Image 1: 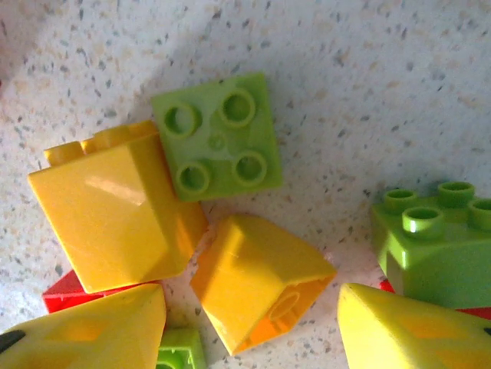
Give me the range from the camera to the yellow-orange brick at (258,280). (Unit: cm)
Around 8.6 cm.
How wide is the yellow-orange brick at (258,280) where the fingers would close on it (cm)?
Around 4.2 cm.
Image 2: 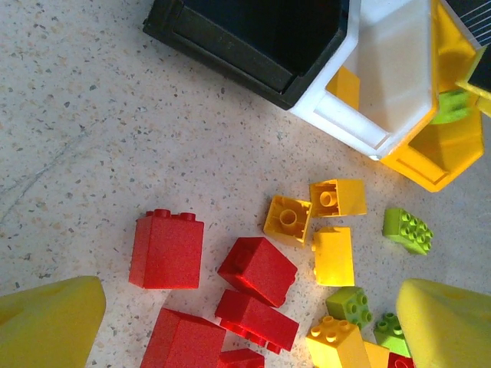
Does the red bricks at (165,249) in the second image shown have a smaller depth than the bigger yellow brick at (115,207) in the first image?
No.
